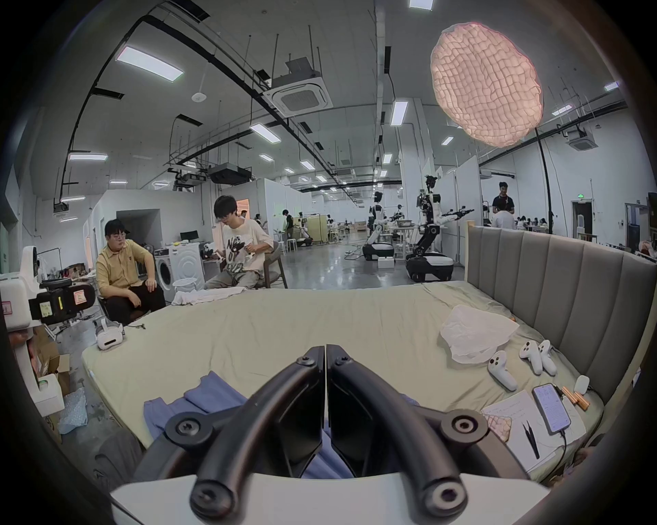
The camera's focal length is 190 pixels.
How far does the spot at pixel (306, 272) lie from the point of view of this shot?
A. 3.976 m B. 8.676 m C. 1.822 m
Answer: A
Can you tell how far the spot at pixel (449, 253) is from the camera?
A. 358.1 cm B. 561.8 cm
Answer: A
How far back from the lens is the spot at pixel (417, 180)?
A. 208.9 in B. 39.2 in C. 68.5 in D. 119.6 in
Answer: A
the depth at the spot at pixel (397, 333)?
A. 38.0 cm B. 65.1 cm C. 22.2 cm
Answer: B
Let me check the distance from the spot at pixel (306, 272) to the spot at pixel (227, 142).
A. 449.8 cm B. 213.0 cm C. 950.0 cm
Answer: A
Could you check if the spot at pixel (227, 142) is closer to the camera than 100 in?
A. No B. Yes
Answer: A
